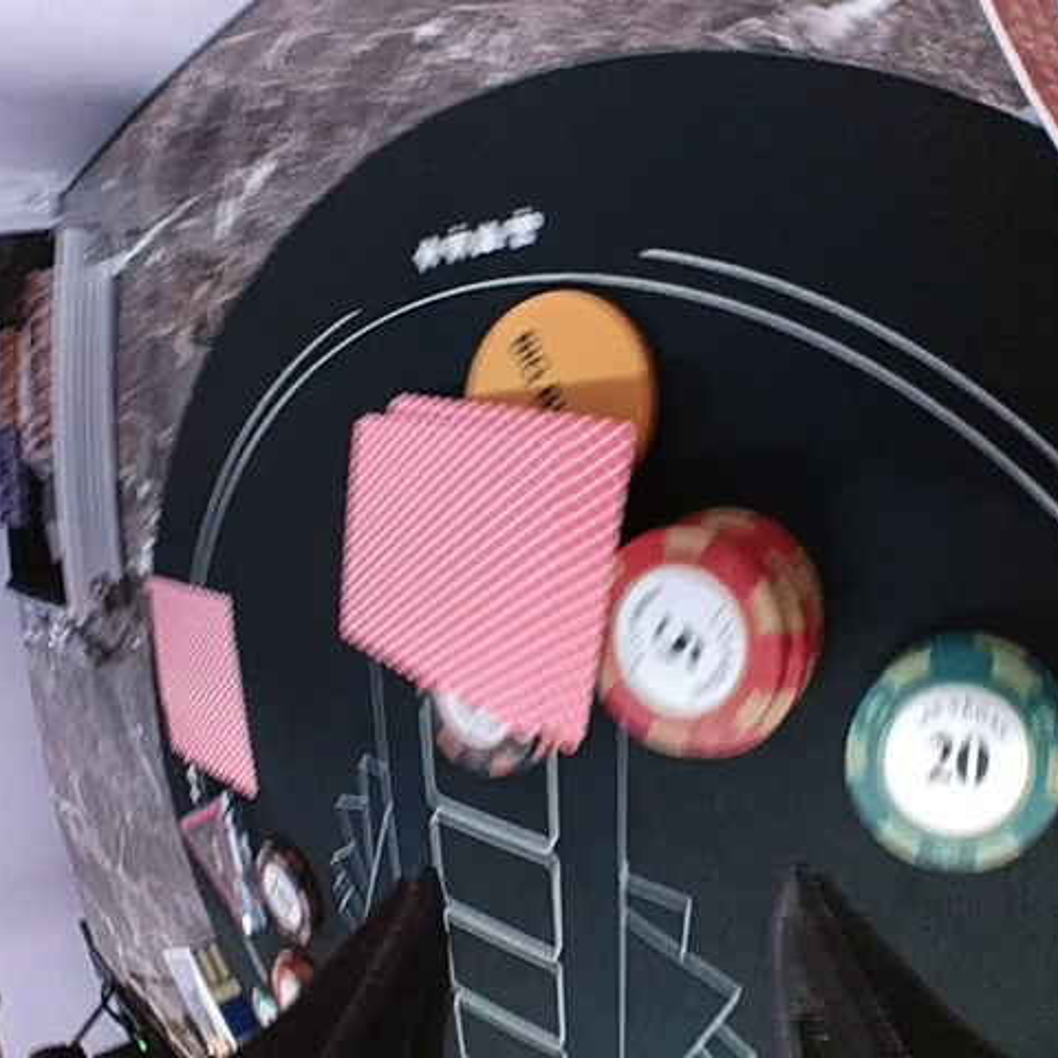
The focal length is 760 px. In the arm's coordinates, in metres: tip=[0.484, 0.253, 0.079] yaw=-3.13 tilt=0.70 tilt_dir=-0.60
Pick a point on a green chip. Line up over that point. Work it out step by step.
Green chip: pixel (962, 743)
Where the gripper would land: (779, 776)
Gap right in the picture ~ 0.036 m
Gap up in the picture ~ 0.015 m
Picture right, in the arm's axes = (cos(yaw), sin(yaw)) = (cos(-3.13), sin(-3.13)) = (-1.000, -0.012)
Picture up, in the arm's axes = (-sin(yaw), cos(yaw)) = (0.012, -1.000)
Move = gap right * picture right + gap up * picture up = 0.036 * (-1.000, -0.012) + 0.015 * (0.012, -1.000) = (-0.036, -0.015) m
New position = tip + move = (0.484, 0.253) + (-0.036, -0.015) = (0.448, 0.238) m
Length of the move = sqrt((-0.036)**2 + (-0.015)**2) = 0.039 m
Lined up to begin with (within 0.02 m)? 0.039 >= 0.02, so no
